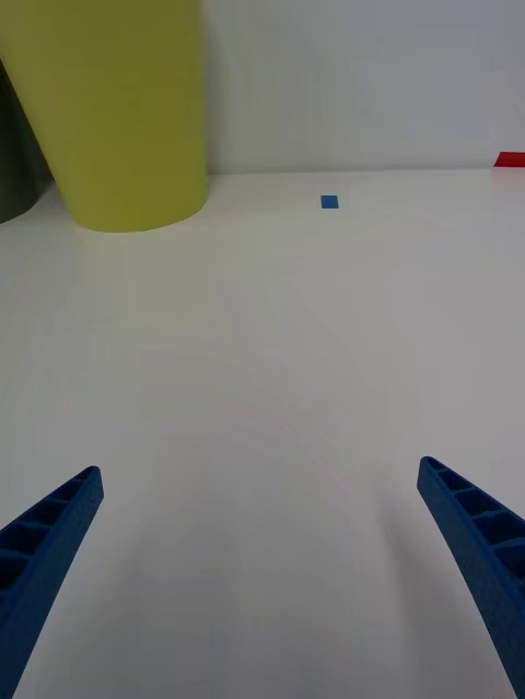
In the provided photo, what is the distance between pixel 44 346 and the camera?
11.94 inches

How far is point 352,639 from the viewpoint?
158 mm

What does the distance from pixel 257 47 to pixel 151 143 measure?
201 mm

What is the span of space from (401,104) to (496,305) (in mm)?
333

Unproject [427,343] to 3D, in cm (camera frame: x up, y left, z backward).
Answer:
(0.6, -11.4, -29.0)

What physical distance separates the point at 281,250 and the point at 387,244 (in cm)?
10.0

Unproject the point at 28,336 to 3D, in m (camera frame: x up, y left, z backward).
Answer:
(0.012, 0.168, -0.313)

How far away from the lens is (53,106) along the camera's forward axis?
14.14 inches

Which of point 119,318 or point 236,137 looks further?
point 236,137

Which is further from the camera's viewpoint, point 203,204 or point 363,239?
point 203,204

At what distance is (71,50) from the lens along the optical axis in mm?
328

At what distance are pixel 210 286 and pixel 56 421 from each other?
16.3 cm

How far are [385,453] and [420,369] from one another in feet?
0.239

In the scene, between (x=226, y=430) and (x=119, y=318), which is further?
(x=119, y=318)

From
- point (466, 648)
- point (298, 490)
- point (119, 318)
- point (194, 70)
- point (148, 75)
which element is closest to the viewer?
point (466, 648)

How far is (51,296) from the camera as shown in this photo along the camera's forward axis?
14.00 inches

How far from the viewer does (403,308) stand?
32.2 centimetres

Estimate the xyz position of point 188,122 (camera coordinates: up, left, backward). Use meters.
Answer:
(0.224, 0.067, -0.415)

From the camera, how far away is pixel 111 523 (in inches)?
7.81

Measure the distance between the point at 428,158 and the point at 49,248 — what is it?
476 mm

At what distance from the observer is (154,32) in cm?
34.3

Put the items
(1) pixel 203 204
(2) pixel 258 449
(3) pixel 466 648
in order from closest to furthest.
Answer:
(3) pixel 466 648 → (2) pixel 258 449 → (1) pixel 203 204

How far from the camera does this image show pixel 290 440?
0.232 metres
